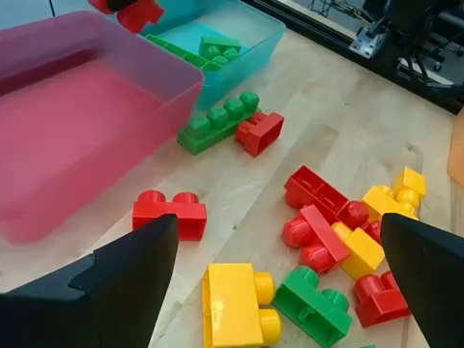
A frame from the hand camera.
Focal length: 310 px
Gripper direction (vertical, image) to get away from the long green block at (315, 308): up.
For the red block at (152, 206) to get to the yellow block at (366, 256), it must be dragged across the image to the right.
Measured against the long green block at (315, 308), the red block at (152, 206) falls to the left in the image.
